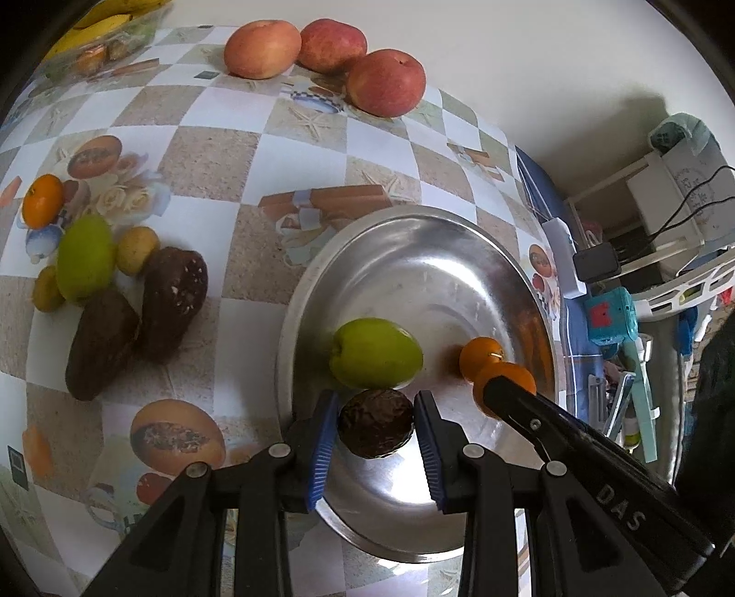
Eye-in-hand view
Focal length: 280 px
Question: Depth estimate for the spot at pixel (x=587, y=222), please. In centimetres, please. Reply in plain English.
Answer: 47.4 centimetres.

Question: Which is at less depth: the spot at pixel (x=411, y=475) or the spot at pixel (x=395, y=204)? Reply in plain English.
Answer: I'd say the spot at pixel (x=411, y=475).

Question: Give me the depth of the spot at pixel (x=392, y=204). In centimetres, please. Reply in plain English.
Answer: 20.0 centimetres from the camera.

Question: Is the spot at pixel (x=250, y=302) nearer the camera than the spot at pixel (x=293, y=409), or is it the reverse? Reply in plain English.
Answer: The spot at pixel (x=293, y=409) is the nearer one.

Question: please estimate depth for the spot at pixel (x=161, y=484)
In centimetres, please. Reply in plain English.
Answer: The spot at pixel (x=161, y=484) sits about 9.6 centimetres away.

